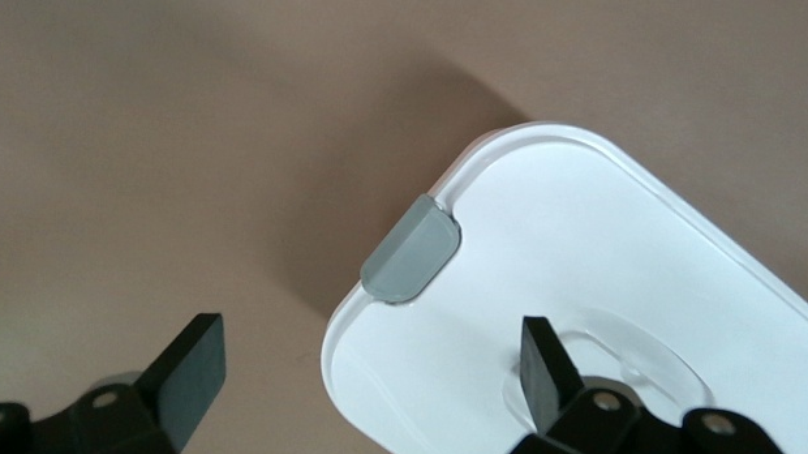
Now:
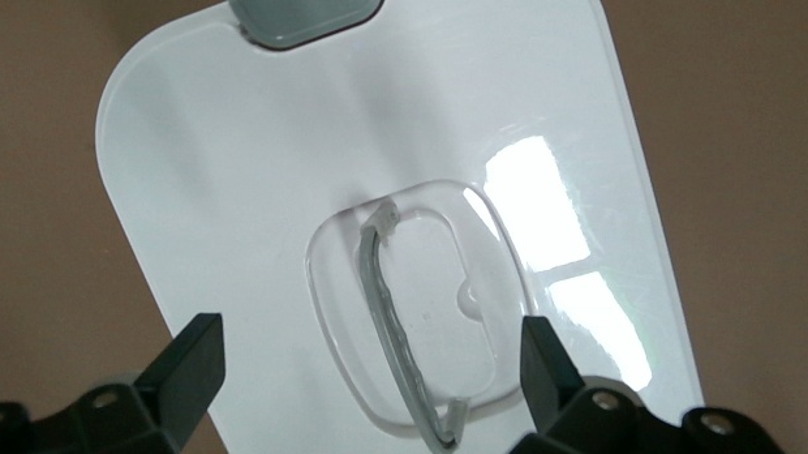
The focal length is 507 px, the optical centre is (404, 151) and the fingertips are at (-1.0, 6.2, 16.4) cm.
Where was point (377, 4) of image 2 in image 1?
[457, 236]
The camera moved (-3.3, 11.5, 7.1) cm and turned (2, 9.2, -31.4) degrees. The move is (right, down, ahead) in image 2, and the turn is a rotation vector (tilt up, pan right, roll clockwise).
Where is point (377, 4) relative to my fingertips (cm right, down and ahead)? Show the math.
Same point in image 1: (457, 236)
Lens distortion: small
With the camera's turn undone = (457, 236) rotated by (-2, -9.2, 31.4) degrees = (322, 247)
Shift in y = 247 - 4 = 243 px
Pixels from centre = 247 - 151 = 96 px
Depth = (focal length * move down - pixels from centre * move ahead) / shift = (507 * 11.5 - 96 * 7.1) / 243 = (5830.5 - 681.6) / 243 = 5148.9 / 243 = 21.2 cm
Right of the camera = (x - centre x) * depth / focal length = (377 - 404) * 21.2 / 507 = -1.1 cm
Down from the camera = (y - centre y) * depth / focal length = (4 - 151) * 21.2 / 507 = -6.1 cm
From the fingertips = (right, down, depth) - fingertips = (-1.1, -6.1, 21.2) - (-1.0, 6.2, 16.4) = (-0.1, -12.3, 4.8) cm
Between the fingers? no
